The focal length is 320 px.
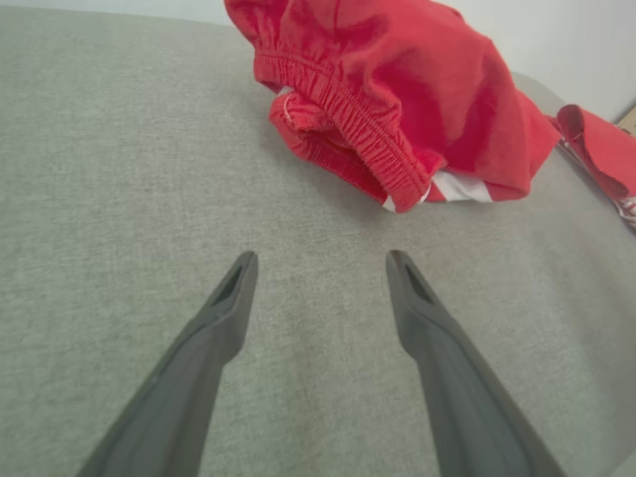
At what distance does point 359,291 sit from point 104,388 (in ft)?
0.396

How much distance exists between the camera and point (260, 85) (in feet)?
0.847

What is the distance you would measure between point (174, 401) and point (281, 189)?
147mm

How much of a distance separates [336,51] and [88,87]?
0.164 meters

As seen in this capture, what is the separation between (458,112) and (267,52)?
0.107 m

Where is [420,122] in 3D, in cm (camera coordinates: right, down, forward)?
(5.2, -5.9, 16.3)

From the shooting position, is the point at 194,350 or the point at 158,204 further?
the point at 158,204

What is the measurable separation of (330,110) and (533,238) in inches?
7.76

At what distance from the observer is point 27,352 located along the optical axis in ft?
0.372

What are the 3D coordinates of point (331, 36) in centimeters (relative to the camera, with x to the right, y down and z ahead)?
(0.6, -9.1, 14.6)

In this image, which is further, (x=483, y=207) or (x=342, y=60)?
(x=483, y=207)

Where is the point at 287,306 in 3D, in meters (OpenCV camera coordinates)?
(-0.014, 0.033, 0.154)

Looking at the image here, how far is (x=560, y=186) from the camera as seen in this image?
1.018ft

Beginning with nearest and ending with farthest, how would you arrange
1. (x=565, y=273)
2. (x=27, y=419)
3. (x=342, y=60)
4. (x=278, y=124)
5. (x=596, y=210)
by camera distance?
(x=27, y=419) < (x=342, y=60) < (x=278, y=124) < (x=565, y=273) < (x=596, y=210)

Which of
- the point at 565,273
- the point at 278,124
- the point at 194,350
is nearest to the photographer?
the point at 194,350

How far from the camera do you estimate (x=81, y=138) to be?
0.571 ft

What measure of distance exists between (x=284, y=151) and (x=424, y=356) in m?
0.171

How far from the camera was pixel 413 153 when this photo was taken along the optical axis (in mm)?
156

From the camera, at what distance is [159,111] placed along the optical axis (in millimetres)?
204

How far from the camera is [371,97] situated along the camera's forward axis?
142mm

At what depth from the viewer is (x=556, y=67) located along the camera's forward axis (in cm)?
79.2

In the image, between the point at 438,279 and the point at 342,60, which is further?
the point at 438,279

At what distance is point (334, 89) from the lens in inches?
5.99
